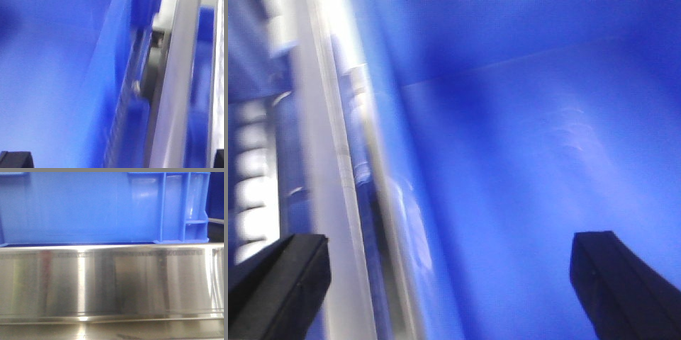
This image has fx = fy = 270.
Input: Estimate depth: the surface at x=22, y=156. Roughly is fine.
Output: 0.11 meters
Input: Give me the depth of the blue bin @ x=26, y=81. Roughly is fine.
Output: 0.41 meters
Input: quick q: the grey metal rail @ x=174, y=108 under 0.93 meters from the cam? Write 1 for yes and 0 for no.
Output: 1
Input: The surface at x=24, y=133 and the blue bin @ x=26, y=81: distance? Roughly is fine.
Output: 0.09 meters
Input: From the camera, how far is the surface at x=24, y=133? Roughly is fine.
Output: 0.36 meters
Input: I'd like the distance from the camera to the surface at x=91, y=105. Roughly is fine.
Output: 0.20 meters
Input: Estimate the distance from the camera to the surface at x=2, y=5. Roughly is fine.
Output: 0.46 meters
